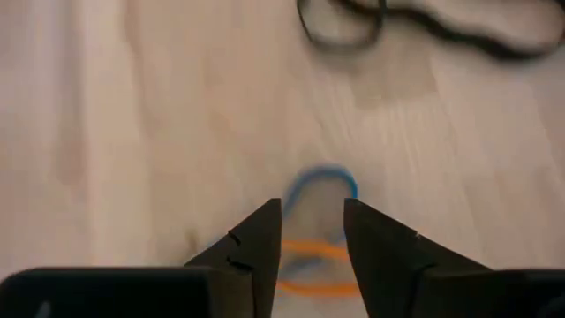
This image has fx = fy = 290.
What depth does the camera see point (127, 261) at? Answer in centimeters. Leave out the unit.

18.0

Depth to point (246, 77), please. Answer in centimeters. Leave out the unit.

18.4

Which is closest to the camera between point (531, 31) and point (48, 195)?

point (531, 31)

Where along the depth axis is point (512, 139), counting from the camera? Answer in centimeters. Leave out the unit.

15.1

